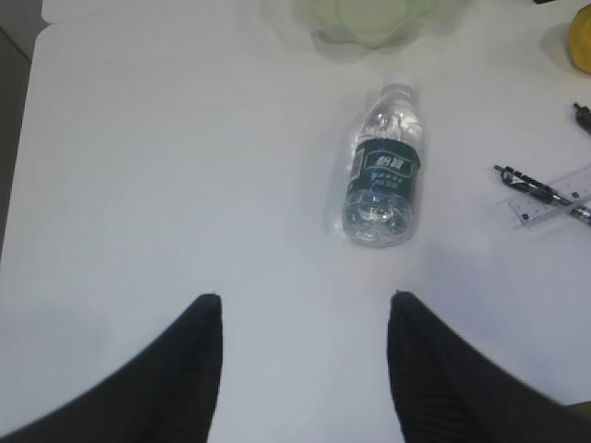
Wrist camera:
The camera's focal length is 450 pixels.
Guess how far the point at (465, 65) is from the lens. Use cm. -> Roughly 50.7 centimetres.
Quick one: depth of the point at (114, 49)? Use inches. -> That's 23.3 inches.
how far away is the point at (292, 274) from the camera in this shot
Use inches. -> The camera is 16.6 inches from the point at (292, 274).
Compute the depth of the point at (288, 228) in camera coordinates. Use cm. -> It's roughly 44.4 centimetres from the lens.
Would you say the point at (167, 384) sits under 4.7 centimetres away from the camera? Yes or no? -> No.
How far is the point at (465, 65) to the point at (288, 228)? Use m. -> Roughly 0.272 metres.
